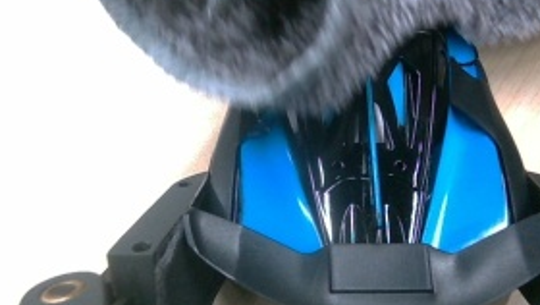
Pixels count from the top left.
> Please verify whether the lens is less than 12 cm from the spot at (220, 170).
yes
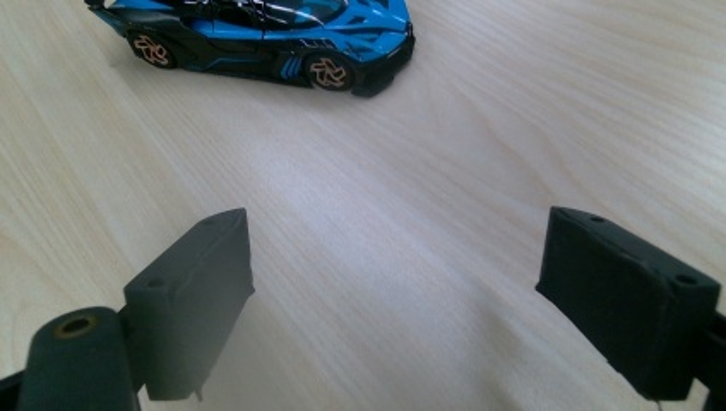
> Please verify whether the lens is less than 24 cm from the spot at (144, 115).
yes
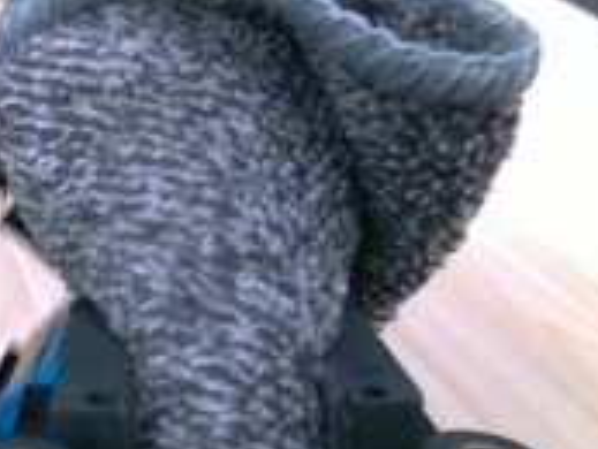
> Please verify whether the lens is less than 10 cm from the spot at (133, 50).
yes
